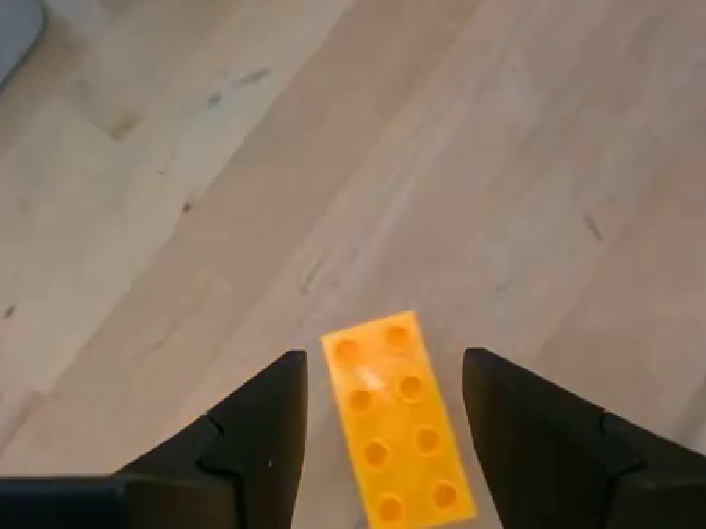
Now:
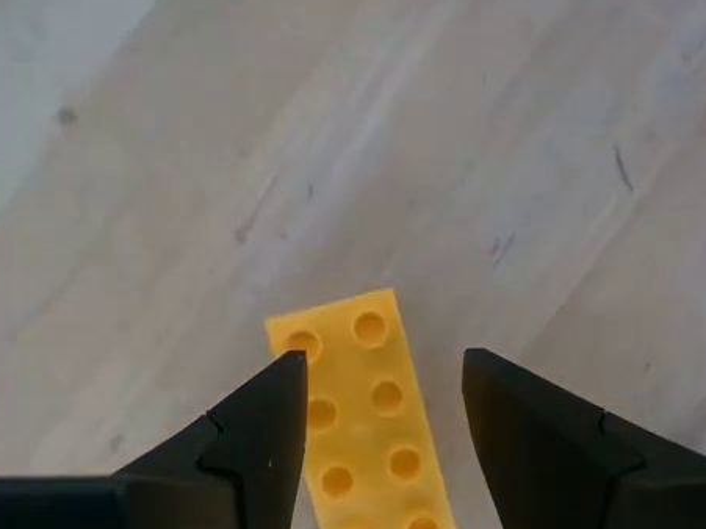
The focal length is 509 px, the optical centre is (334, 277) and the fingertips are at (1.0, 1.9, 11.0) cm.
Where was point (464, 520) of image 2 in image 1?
[478, 495]
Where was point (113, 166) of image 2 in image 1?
[218, 240]
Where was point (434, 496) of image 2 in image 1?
[453, 470]
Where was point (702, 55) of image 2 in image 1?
[646, 142]
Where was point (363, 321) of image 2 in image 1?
[392, 332]
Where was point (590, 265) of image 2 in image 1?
[576, 297]
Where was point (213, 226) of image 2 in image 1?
[285, 280]
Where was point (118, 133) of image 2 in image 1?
[222, 217]
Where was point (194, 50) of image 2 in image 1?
[277, 161]
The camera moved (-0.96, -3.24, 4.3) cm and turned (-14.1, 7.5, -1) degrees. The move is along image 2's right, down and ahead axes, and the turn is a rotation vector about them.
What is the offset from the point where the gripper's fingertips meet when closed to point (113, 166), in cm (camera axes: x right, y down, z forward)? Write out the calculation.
Same point in image 1: (218, 240)
Lens distortion: small
Without the rotation = (218, 240) rotated by (14.1, -7.5, 1) degrees = (139, 102)
Parallax in y = 102 - 166 = -64 px
Pixels from centre = 102 - 277 = -175 px
Depth = (focal length * move down - pixels from centre * move ahead) / parallax = (509 * (-3.24) - (-175) * 4.3) / (-64) = (-1649.16 - (-752.5)) / (-64) = -896.66 / (-64) = 14.0 cm
Right of the camera = (x - centre x) * depth / focal length = (113 - 334) * 14.0 / 509 = -6.1 cm
Down from the camera = (y - centre y) * depth / focal length = (166 - 277) * 14.0 / 509 = -3.1 cm
Offset = (right, down, depth) - fingertips = (-6.1, -3.1, 14.0) - (1.0, 1.9, 11.0) = (-7.1, -5.0, 3.0) cm
Between the fingers? no
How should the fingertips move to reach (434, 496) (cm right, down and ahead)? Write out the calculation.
Same point in image 1: (453, 470)
Lens distortion: small
Without the rotation = (453, 470) rotated by (14.1, -7.5, 1) degrees = (377, 335)
Parallax in y = 335 - 496 = -161 px
Pixels from centre = 335 - 277 = 58 px
Depth = (focal length * move down - pixels from centre * move ahead) / parallax = (509 * (-3.24) - 58 * 4.3) / (-161) = (-1649.16 - 249.4) / (-161) = -1898.56 / (-161) = 11.8 cm
Right of the camera = (x - centre x) * depth / focal length = (434 - 334) * 11.8 / 509 = 2.3 cm
Down from the camera = (y - centre y) * depth / focal length = (496 - 277) * 11.8 / 509 = 5.1 cm
Offset = (right, down, depth) - fingertips = (2.3, 5.1, 11.8) - (1.0, 1.9, 11.0) = (1.3, 3.2, 0.8) cm
Between the fingers? no
